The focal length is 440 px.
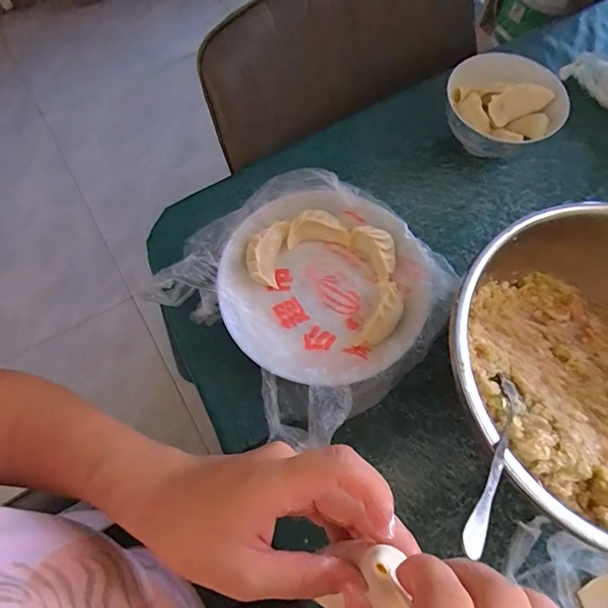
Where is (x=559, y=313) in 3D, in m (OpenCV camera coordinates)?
(0.242, 0.009, 0.417)

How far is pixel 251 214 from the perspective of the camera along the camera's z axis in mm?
433

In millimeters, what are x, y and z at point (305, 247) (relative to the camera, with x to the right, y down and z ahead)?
(1, -57, 444)

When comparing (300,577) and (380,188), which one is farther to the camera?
(380,188)

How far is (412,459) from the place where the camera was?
1.263 feet

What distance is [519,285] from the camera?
423 mm

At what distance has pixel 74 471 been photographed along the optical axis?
25.6 cm

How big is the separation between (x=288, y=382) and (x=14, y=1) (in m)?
2.021

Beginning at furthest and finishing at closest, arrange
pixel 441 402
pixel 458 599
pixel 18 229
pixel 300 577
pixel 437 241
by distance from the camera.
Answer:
pixel 18 229 > pixel 437 241 > pixel 441 402 > pixel 300 577 > pixel 458 599

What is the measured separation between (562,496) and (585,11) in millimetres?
675

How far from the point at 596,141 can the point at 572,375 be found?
0.312 meters

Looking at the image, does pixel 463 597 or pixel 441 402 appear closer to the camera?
pixel 463 597

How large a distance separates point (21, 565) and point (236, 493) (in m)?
0.113

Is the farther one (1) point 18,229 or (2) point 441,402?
(1) point 18,229

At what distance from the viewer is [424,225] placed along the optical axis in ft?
1.559

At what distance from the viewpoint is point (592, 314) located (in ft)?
1.362

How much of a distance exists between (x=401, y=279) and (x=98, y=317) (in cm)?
105.5

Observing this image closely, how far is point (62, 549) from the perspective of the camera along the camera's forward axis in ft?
0.749

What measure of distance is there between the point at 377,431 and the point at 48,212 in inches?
59.98

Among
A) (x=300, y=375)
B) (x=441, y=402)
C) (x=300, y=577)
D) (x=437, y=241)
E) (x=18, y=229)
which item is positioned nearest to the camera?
(x=300, y=577)

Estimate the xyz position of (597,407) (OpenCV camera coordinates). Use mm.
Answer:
(254, 89, 382)

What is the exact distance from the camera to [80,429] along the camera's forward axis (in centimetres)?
27.9

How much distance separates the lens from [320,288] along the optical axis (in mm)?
428
